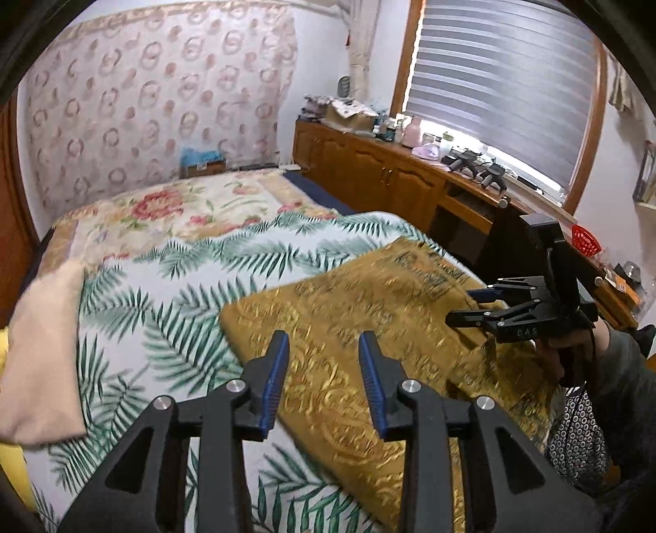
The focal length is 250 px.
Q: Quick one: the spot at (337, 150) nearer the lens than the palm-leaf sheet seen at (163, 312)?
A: No.
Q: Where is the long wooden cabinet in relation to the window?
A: The wooden cabinet is below the window.
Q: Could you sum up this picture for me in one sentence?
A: A bedroom is seen from a gripper's camera, with fabrics spread over a bed, a long wooden cabinet beneath a window with blinds, and a person at the right holding another black gripper device.
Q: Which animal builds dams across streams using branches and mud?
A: The beaver
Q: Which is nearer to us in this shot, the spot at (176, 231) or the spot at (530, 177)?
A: The spot at (176, 231).
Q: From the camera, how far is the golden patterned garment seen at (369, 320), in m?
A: 0.266 meters.
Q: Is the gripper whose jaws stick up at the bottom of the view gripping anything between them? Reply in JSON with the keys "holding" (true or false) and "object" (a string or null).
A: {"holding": false, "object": null}
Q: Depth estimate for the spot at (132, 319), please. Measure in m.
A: 0.221 meters.
